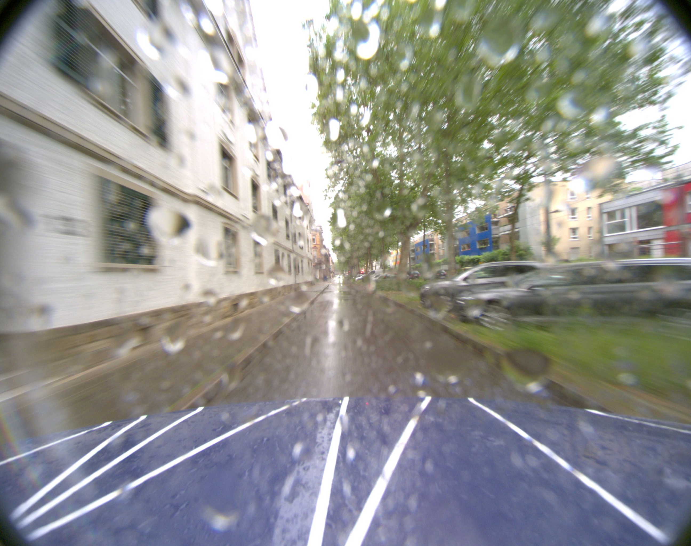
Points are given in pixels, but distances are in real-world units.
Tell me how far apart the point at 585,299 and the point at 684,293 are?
1287mm

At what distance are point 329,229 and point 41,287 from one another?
186 feet

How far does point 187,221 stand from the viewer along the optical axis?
6752 millimetres

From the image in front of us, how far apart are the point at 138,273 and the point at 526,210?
137 ft

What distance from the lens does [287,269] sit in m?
19.5

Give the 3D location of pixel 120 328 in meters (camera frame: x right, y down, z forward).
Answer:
(-4.20, 0.98, 4.49)

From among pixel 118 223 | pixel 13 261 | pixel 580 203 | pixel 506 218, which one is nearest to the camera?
pixel 13 261

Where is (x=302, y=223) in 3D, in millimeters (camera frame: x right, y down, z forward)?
(-5345, -6290, 29263)

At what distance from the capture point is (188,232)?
676 centimetres

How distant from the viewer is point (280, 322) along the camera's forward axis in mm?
8314

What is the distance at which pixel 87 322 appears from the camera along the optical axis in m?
4.00

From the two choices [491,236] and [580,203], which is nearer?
[580,203]

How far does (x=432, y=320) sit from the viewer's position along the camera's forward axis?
6893 mm

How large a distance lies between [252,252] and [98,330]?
750cm

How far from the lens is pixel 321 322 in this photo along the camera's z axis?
8482 mm

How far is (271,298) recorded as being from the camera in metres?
13.9

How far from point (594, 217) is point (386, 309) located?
41.5 m

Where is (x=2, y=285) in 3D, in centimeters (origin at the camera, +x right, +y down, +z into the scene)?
(-471, 13, 332)

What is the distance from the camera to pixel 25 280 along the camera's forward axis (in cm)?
334

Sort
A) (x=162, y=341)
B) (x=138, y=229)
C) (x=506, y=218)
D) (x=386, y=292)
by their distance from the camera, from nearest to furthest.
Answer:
(x=138, y=229), (x=162, y=341), (x=386, y=292), (x=506, y=218)

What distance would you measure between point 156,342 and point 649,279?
977cm

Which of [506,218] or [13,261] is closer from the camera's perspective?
[13,261]

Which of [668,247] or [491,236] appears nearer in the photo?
[668,247]
